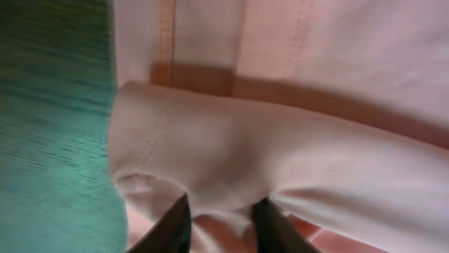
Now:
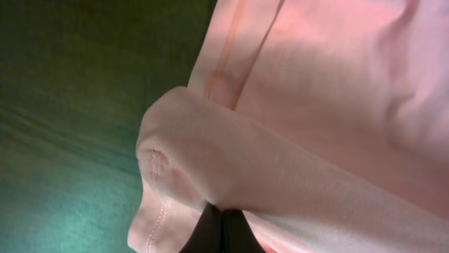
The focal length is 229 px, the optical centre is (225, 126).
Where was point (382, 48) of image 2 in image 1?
out of view
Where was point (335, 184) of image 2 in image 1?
[439, 97]
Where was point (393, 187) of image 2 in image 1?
out of view
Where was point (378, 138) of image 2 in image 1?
out of view
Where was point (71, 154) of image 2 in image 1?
out of view
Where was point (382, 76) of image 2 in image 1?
out of view
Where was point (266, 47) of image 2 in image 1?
out of view
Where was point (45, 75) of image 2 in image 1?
out of view
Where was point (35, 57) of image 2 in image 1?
out of view
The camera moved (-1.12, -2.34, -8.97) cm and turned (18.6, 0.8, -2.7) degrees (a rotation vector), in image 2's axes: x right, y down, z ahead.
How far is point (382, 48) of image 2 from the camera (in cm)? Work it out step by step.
In image 1: out of view, so can't triangulate
Depth ≈ 15.2 cm
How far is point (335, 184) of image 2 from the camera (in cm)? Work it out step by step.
In image 1: (439, 97)
Lens distortion: small
Corrected for the turn = (439, 97) rotated by (-18.6, -0.8, 2.7) degrees = (436, 182)
Parallax in x = 436 - 335 = 101 px
Pixels from centre = 436 - 225 = 211 px
Depth = (focal length · move right - pixels from centre · move ahead) / parallax = (229 · (-1.12) - 211 · (-8.97)) / 101 = (-256.48 - (-1892.67)) / 101 = 1636.19 / 101 = 16.2 cm
